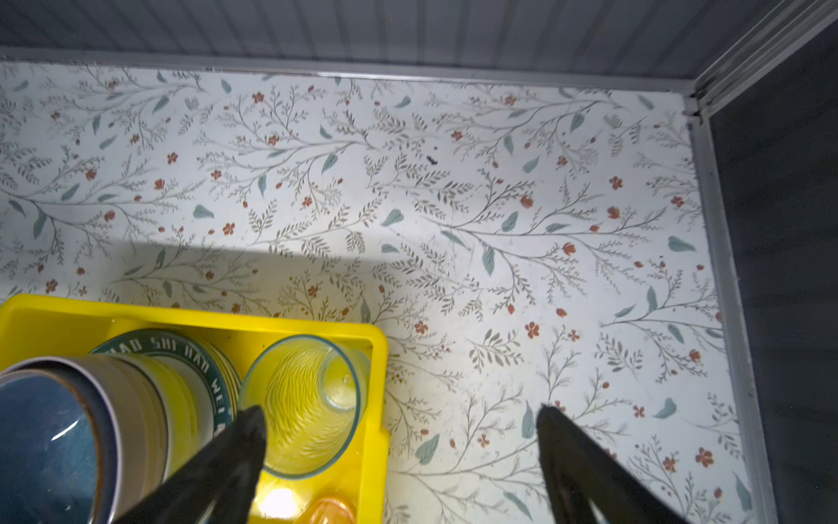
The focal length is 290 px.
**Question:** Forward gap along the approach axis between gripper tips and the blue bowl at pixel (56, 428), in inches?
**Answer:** Looks like 3.5 in.

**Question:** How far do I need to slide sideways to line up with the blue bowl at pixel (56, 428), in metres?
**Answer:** About 0.271 m to the left, I think.

